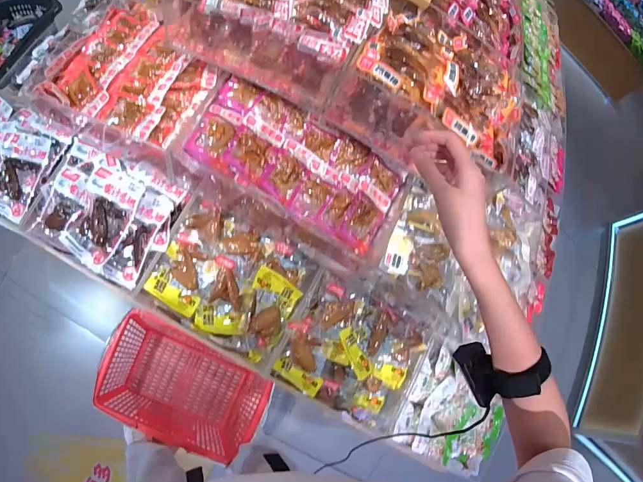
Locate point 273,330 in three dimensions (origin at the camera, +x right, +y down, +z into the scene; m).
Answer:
(-0.085, 0.161, 0.696)

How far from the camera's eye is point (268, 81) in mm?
592

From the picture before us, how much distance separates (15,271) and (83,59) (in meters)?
0.98

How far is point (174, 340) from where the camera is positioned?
1.29 meters

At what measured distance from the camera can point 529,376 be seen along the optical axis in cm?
32.0

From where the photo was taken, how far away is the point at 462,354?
0.38 meters

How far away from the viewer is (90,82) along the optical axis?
0.56 meters

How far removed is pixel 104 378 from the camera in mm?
955

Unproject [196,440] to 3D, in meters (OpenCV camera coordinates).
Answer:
(-0.356, 0.606, 1.047)

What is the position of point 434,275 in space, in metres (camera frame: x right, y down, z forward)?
(0.193, 0.052, 0.648)

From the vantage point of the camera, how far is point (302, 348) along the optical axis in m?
0.68

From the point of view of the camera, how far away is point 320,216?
62.8 cm

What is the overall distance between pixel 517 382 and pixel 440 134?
24.1 centimetres

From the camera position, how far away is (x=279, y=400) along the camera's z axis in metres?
1.33

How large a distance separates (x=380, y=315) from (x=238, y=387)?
0.78 m

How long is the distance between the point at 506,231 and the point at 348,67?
0.43 metres
